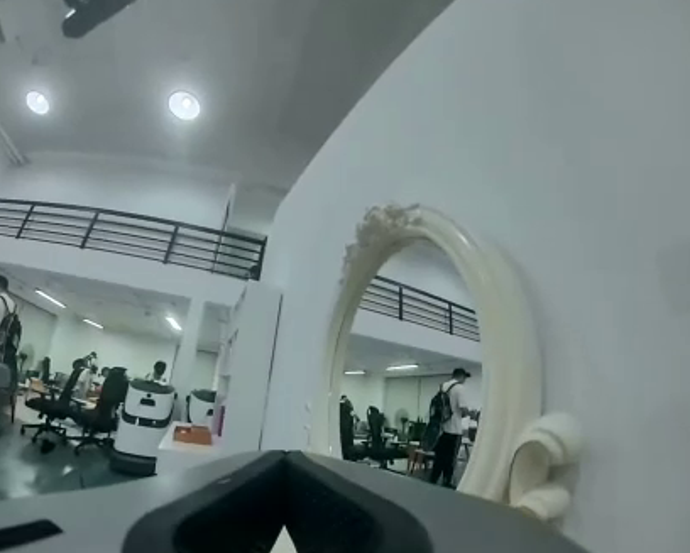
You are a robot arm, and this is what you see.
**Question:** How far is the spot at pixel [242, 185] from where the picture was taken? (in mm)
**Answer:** 5155 mm

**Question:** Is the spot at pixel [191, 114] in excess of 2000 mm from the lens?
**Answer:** yep

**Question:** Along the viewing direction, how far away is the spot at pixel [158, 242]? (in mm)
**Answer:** 3693 mm

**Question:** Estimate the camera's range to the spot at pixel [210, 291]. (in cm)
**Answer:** 368.1 cm

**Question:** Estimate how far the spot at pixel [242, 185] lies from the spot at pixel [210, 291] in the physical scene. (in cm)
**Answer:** 265.5 cm

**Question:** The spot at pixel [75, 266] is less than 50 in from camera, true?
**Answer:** nope

